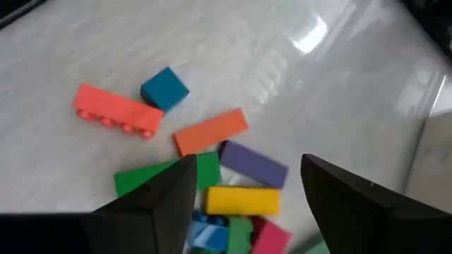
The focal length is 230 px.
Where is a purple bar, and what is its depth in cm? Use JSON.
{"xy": [256, 164], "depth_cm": 23.0}
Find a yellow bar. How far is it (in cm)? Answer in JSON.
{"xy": [244, 199], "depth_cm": 22.0}
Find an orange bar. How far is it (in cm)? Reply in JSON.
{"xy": [210, 131], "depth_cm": 21.8}
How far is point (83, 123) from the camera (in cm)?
19.5
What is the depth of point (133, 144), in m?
0.207
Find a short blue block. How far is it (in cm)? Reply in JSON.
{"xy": [164, 89], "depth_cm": 19.4}
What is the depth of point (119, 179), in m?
0.185
